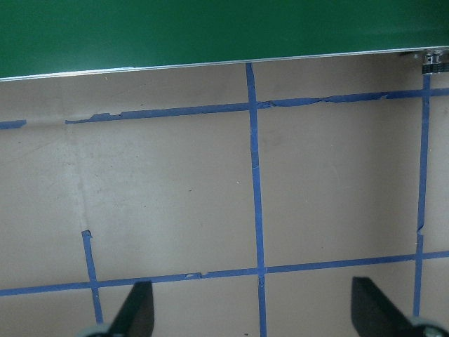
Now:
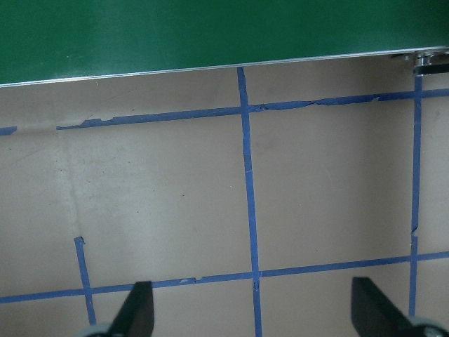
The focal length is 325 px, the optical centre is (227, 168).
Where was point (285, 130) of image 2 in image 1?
[293, 126]
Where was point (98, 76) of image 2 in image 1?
[108, 71]
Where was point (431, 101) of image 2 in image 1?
[439, 100]
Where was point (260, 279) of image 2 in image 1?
[265, 275]
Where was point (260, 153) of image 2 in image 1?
[267, 149]
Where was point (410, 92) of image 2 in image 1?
[418, 90]
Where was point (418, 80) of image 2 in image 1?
[426, 78]
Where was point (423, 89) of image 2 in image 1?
[431, 87]
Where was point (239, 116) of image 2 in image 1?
[247, 112]
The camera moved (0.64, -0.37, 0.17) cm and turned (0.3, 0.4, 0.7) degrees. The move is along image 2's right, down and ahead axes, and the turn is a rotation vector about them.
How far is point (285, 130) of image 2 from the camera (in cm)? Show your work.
Match in image 1: (293, 126)
Lens distortion: small
Without the rotation = (293, 126) rotated by (-0.3, -0.4, -0.7) degrees = (290, 127)
Shift in x = 290 - 285 = 5 px, too small to triangulate
Estimated depth ~ 44.7 cm
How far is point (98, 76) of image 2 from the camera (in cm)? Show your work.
Match in image 1: (108, 71)
Lens distortion: small
Without the rotation = (108, 71) rotated by (-0.3, -0.4, -0.7) degrees = (104, 74)
Shift in x = 104 - 98 = 6 px, too small to triangulate
Estimated depth ~ 35.4 cm
